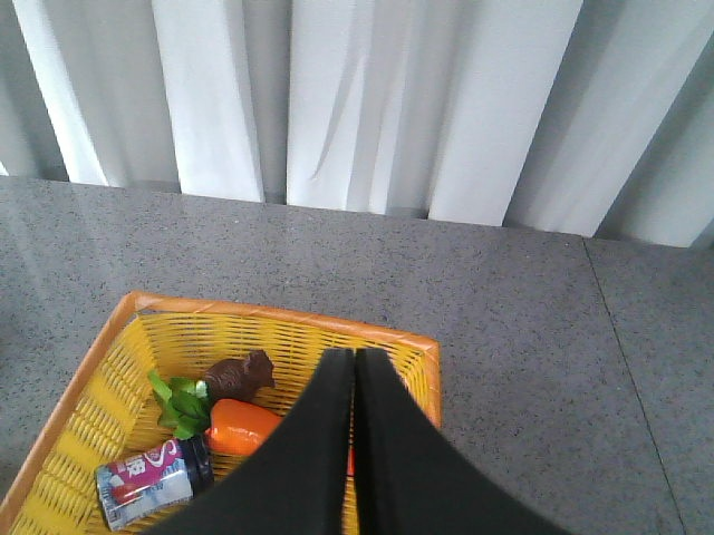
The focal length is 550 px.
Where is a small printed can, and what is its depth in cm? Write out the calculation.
Pixel: (137, 485)
Edges: (144, 452), (165, 507)
Size in the image = √((165 − 144)² + (507 − 452)²) = 59 px
Physical size ≈ 4.2 cm
Distance from the camera = focal length × physical size / size in the image = 550 × 4.2 / 59 = 39.2 cm
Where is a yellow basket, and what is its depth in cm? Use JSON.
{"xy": [103, 420], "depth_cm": 44.1}
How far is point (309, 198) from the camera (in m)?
0.69
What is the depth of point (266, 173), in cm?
68.0
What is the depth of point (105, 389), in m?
0.45
